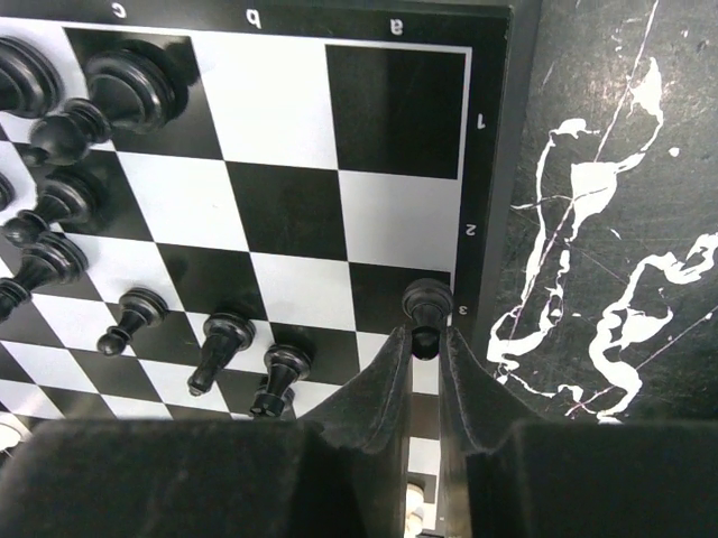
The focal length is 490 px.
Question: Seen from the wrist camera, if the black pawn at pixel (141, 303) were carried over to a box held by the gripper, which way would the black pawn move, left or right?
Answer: right

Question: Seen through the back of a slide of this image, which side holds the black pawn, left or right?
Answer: right

